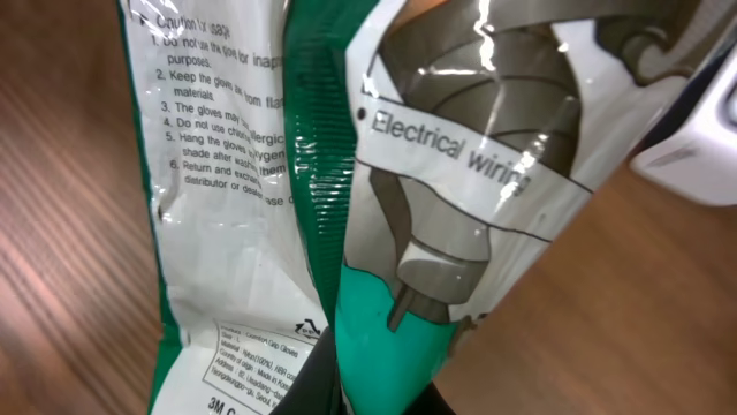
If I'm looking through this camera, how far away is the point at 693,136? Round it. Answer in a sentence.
The range from the camera to the point at 693,136 is 26 centimeters.
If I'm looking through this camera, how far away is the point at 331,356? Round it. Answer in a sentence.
The range from the camera to the point at 331,356 is 7 centimeters.
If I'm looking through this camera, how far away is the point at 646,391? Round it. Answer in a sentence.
The range from the camera to the point at 646,391 is 29 centimeters.
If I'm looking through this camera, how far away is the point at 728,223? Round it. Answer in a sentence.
The range from the camera to the point at 728,223 is 31 centimeters.
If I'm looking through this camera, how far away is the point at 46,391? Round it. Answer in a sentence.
The range from the camera to the point at 46,391 is 26 centimeters.
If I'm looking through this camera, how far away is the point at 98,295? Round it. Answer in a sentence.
The range from the camera to the point at 98,295 is 27 centimeters.
